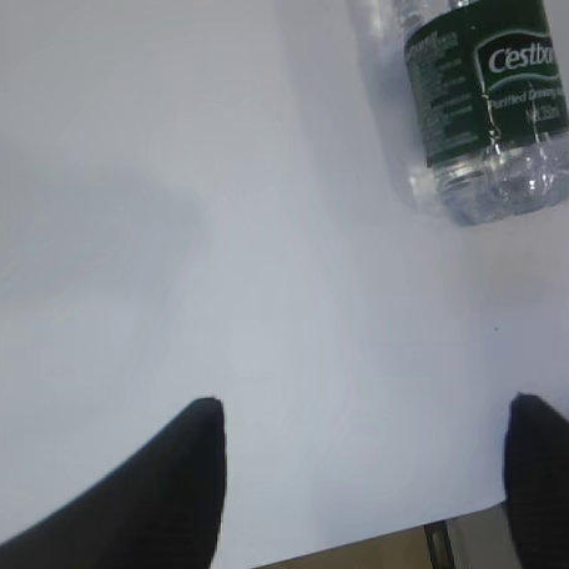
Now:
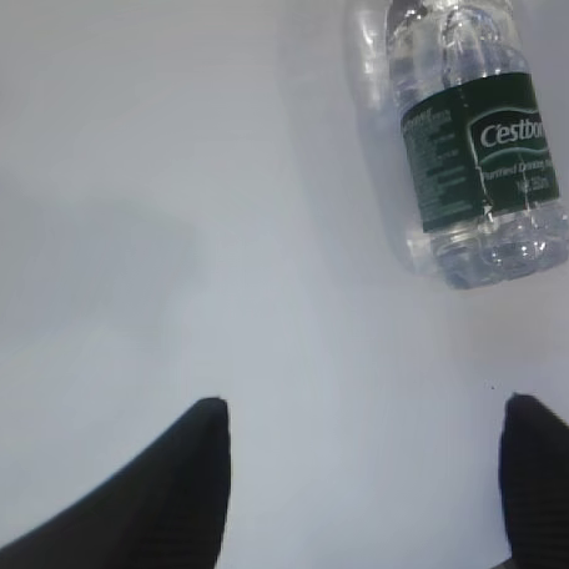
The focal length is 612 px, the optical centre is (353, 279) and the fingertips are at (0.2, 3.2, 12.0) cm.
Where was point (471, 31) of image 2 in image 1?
out of view
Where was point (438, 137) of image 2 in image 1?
[444, 63]
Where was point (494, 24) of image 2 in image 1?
out of view
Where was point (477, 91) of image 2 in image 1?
[485, 12]
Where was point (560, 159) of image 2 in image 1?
out of view
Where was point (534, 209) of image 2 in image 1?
[544, 141]
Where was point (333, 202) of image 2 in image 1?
[333, 137]
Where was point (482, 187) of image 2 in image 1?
[489, 117]
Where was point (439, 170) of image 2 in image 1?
[445, 99]
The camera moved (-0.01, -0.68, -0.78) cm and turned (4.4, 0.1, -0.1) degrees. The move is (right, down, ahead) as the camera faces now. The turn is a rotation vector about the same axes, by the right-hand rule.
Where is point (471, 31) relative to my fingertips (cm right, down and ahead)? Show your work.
In image 1: out of view, so can't triangulate
Depth ≈ 25.1 cm
Right of the camera = (x - centre x) * depth / focal length = (471 - 353) * 25.1 / 612 = 4.8 cm
Down from the camera = (y - centre y) * depth / focal length = (31 - 279) * 25.1 / 612 = -10.2 cm
From the fingertips = (right, down, depth) - fingertips = (4.8, -10.2, 25.1) - (0.2, 3.2, 12.0) = (4.6, -13.4, 13.1) cm
Would the fingertips close on that exact spot? no
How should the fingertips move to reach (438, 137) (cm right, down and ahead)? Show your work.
In image 1: (444, 63)
Lens distortion: small
Without the rotation = (444, 63) rotated by (-4.4, -0.1, 0.1) degrees = (441, 115)
Shift in y = 115 - 137 = -22 px
Pixels from centre = 115 - 279 = -164 px
Depth = (focal length * move down - pixels from centre * move ahead) / shift = (612 * (-0.68) - (-164) * (-0.78)) / (-22) = (-416.16 - 127.92) / (-22) = -544.08 / (-22) = 24.7 cm
Right of the camera = (x - centre x) * depth / focal length = (438 - 353) * 24.7 / 612 = 3.4 cm
Down from the camera = (y - centre y) * depth / focal length = (137 - 279) * 24.7 / 612 = -5.7 cm
From the fingertips = (right, down, depth) - fingertips = (3.4, -5.7, 24.7) - (0.2, 3.2, 12.0) = (3.2, -8.9, 12.7) cm
Would the fingertips close on that exact spot? no
